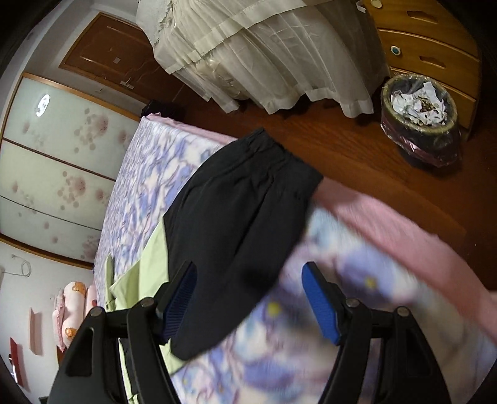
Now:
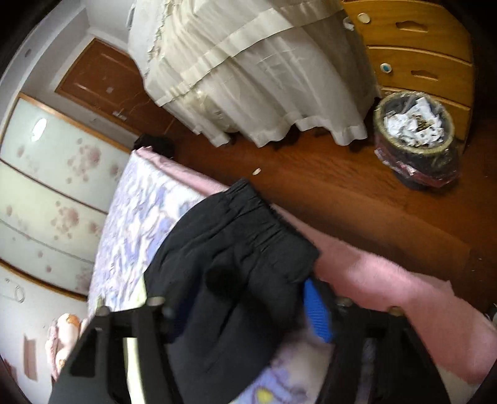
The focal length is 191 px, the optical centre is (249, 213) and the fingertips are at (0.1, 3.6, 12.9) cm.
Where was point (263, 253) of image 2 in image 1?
[276, 178]
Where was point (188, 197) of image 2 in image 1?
[209, 145]
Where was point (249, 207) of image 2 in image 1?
[265, 146]
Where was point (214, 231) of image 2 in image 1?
[235, 165]
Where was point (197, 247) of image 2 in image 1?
[219, 180]
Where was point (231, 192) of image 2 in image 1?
[251, 137]
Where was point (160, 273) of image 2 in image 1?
[183, 206]
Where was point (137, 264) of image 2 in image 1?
[154, 212]
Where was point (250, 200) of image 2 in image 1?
[266, 141]
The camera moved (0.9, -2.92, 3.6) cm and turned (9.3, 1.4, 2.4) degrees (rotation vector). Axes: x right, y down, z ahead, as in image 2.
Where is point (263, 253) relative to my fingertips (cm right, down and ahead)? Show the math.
Match in image 1: (276, 178)
Lens distortion: small
Corrected for the turn = (276, 178) rotated by (-9.3, -1.4, -2.4) degrees = (270, 208)
Disparity in y = 208 - 253 = -45 px
Pixels from centre = 208 - 213 = -5 px
Depth = (focal length · move down - pixels from centre · move ahead) / disparity = (191 · (-2.92) - (-5) · 3.6) / (-45) = (-557.72 - (-18)) / (-45) = -539.72 / (-45) = 12.0 cm
Right of the camera = (x - centre x) · depth / focal length = (263 - 249) · 12.0 / 191 = 0.9 cm
Down from the camera = (y - centre y) · depth / focal length = (253 - 213) · 12.0 / 191 = 2.5 cm
Offset = (right, down, depth) - fingertips = (0.9, 2.5, 12.0) - (0.1, 3.6, 12.9) = (0.8, -1.1, -0.9) cm
Between the fingers? maybe
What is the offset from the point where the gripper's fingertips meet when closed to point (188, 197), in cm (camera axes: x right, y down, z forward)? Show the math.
Match in image 1: (209, 145)
Lens distortion: too large to triangulate
Depth by eye ≈ 21.4 cm
Right of the camera ≈ -7.1 cm
Down from the camera ≈ -2.0 cm
Offset = (right, down, depth) - fingertips = (-7.1, -2.0, 21.4) - (0.1, 3.6, 12.9) = (-7.2, -5.6, 8.5) cm
Between the fingers? no
